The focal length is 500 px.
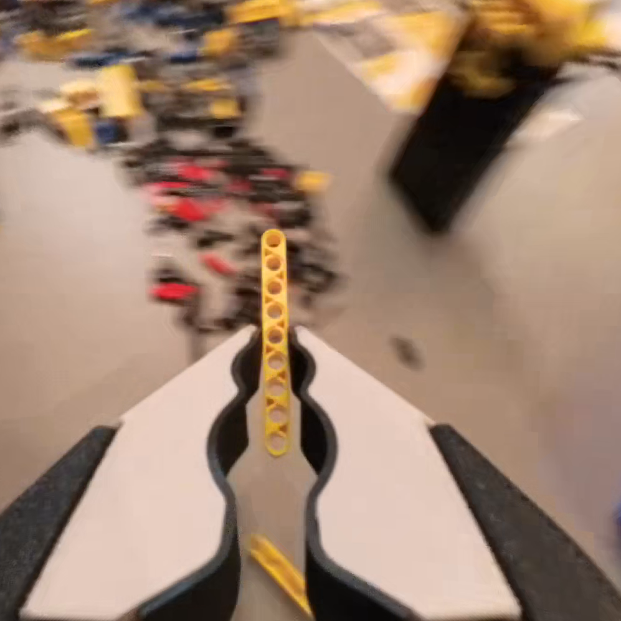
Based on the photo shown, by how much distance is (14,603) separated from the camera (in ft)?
0.190

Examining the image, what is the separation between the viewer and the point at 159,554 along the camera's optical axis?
0.066 m

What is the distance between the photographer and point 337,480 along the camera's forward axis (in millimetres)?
81

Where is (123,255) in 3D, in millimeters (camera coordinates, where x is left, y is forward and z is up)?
(95, 255, 26)

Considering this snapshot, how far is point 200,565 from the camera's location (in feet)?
0.211

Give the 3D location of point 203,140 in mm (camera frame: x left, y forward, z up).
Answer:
(65, 312, 97)

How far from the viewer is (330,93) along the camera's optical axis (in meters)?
0.366

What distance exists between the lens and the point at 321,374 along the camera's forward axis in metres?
0.112

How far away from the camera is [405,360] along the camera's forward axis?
0.867 feet

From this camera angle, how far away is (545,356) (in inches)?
11.42

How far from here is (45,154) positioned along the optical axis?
0.906 ft
